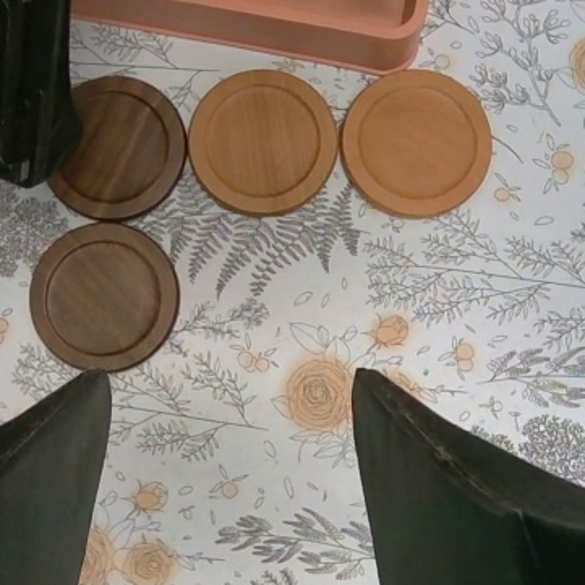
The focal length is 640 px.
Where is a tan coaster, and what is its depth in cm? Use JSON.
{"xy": [418, 143], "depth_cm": 38.0}
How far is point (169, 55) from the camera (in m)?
0.395
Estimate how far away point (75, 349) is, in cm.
37.7
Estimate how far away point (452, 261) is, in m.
0.379
